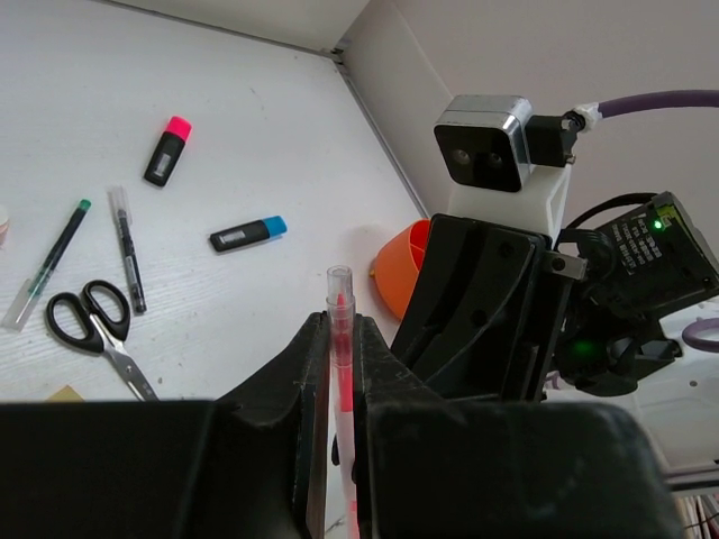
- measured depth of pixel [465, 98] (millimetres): 214
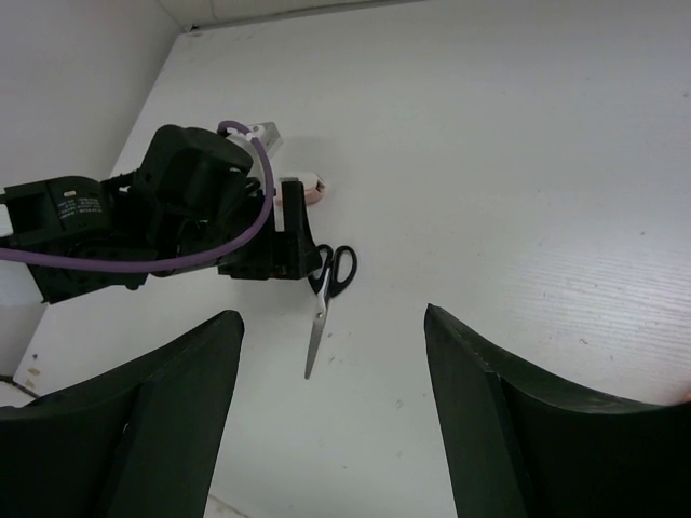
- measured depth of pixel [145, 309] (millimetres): 611
